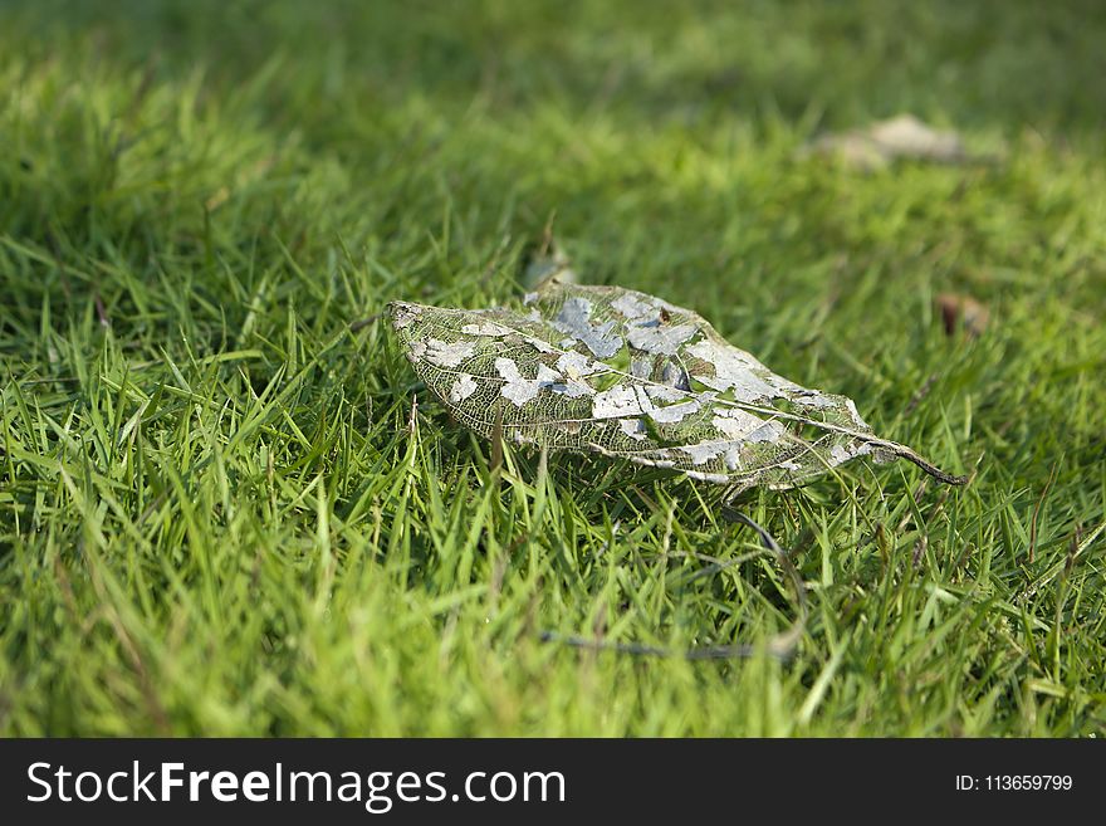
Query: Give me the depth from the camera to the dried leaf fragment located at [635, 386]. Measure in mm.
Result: 322 millimeters
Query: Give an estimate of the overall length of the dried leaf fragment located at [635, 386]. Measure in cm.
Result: 12.0 centimeters
